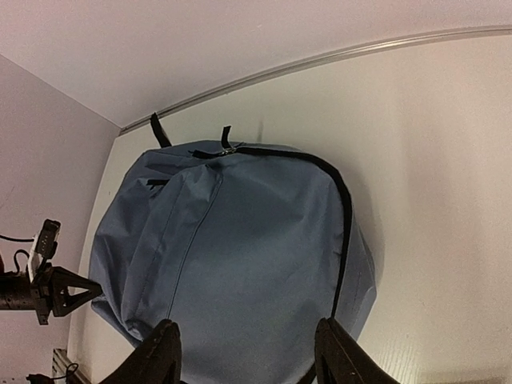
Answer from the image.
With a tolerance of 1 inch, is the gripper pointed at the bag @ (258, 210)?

No.

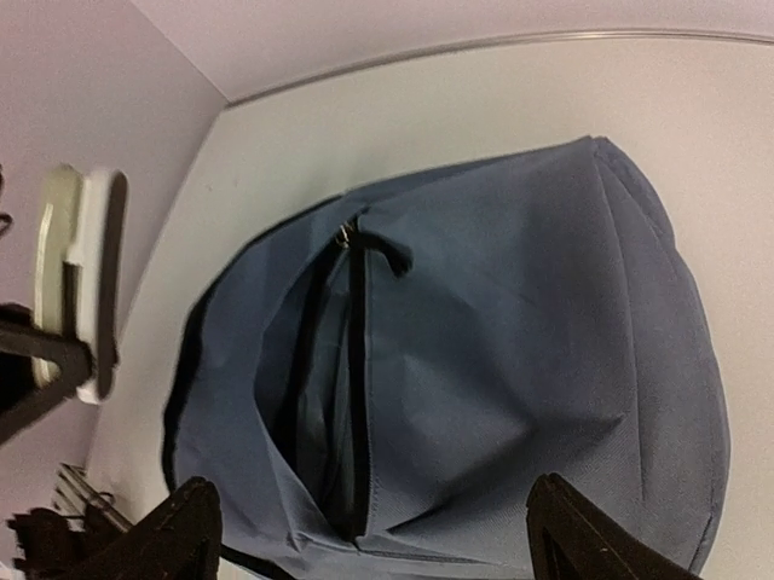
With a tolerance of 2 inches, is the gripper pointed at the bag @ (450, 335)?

Yes.

